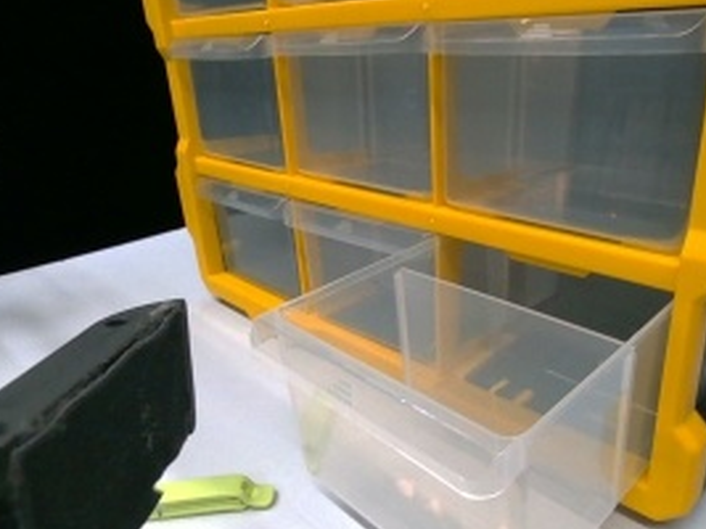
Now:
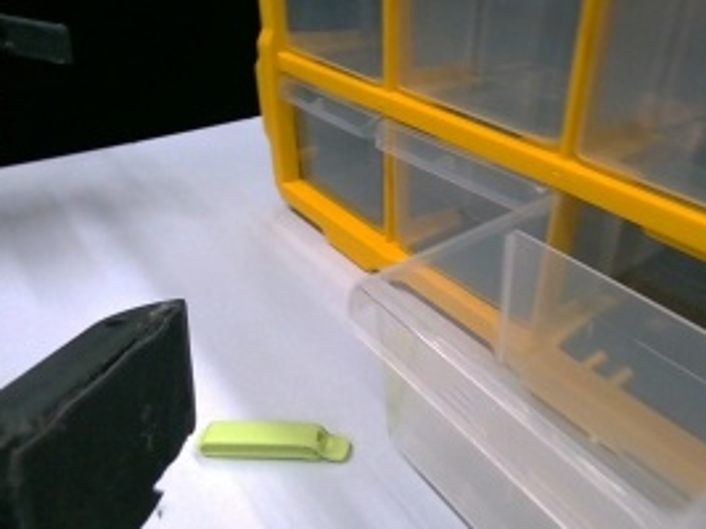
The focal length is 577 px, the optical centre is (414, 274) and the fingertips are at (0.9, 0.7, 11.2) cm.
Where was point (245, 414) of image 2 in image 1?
[178, 477]
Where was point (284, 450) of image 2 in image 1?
[212, 503]
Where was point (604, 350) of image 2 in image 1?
[507, 377]
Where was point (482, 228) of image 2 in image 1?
[371, 268]
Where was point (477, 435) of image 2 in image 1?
[379, 429]
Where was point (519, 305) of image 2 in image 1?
[419, 341]
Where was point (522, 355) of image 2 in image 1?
[430, 390]
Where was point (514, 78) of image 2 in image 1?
[408, 157]
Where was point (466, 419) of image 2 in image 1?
[367, 417]
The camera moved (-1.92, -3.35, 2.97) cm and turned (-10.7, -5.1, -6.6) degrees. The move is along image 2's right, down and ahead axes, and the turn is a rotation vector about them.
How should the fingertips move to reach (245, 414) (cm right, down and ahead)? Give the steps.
In image 1: (178, 477)
Lens distortion: small
With the camera's turn undone = (178, 477) rotated by (10.7, 5.1, 6.6) degrees = (230, 335)
Parallax in y = 335 - 414 = -79 px
Pixels from centre = 335 - 274 = 61 px
Depth = (focal length * move down - pixels from centre * move ahead) / parallax = (577 * (-3.35) - 61 * 2.97) / (-79) = (-1932.95 - 181.17) / (-79) = -2114.12 / (-79) = 26.8 cm
Right of the camera = (x - centre x) * depth / focal length = (245 - 414) * 26.8 / 577 = -7.8 cm
Down from the camera = (y - centre y) * depth / focal length = (414 - 274) * 26.8 / 577 = 6.5 cm
From the fingertips = (right, down, depth) - fingertips = (-7.8, 6.5, 26.8) - (0.9, 0.7, 11.2) = (-8.7, 5.8, 15.6) cm
Is that point where the fingertips would close? no
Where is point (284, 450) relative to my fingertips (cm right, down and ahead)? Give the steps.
In image 1: (212, 503)
Lens distortion: small
With the camera's turn undone = (212, 503) rotated by (10.7, 5.1, 6.6) degrees = (260, 362)
Parallax in y = 362 - 450 = -88 px
Pixels from centre = 362 - 274 = 88 px
Depth = (focal length * move down - pixels from centre * move ahead) / parallax = (577 * (-3.35) - 88 * 2.97) / (-88) = (-1932.95 - 261.36) / (-88) = -2194.31 / (-88) = 24.9 cm
Right of the camera = (x - centre x) * depth / focal length = (284 - 414) * 24.9 / 577 = -5.6 cm
Down from the camera = (y - centre y) * depth / focal length = (450 - 274) * 24.9 / 577 = 7.6 cm
From the fingertips = (right, down, depth) - fingertips = (-5.6, 7.6, 24.9) - (0.9, 0.7, 11.2) = (-6.5, 6.9, 13.7) cm
Is that point where the fingertips would close? no
